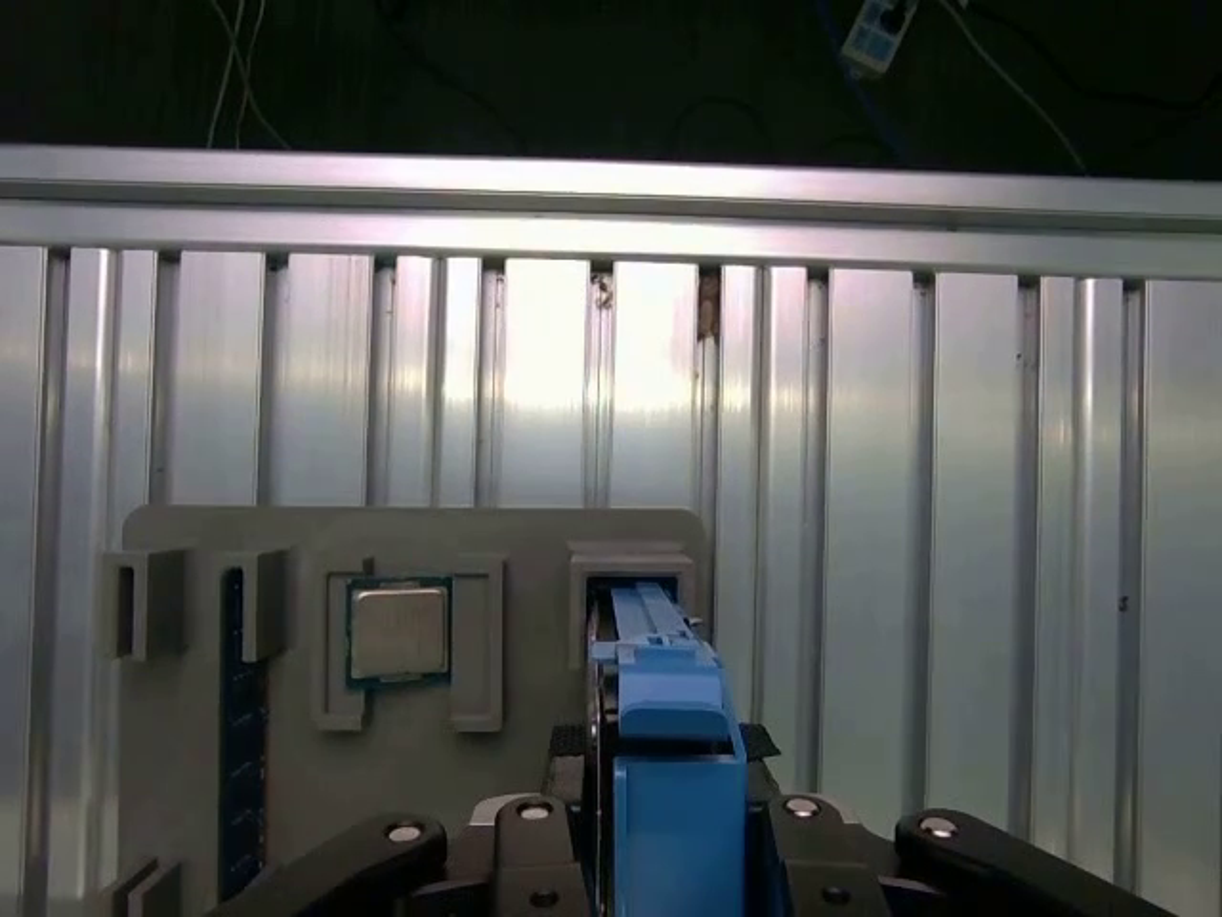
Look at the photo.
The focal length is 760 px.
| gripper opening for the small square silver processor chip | 32 millimeters |
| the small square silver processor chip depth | 258 millimeters |
